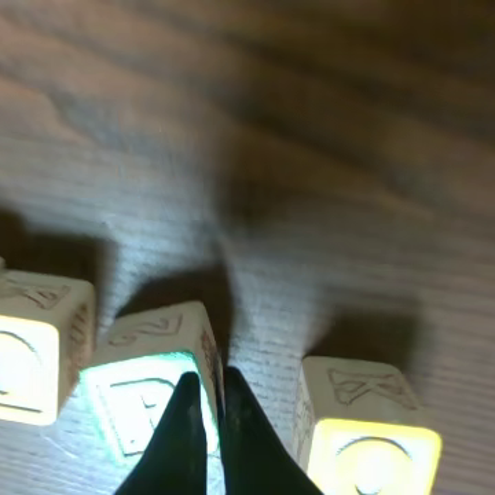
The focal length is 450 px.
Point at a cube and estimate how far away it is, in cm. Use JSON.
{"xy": [18, 329], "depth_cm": 10.9}
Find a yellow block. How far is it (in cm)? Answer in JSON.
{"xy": [0, 349], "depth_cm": 11.1}
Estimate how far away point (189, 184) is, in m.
0.13
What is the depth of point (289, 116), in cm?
11.9
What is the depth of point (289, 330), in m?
0.13
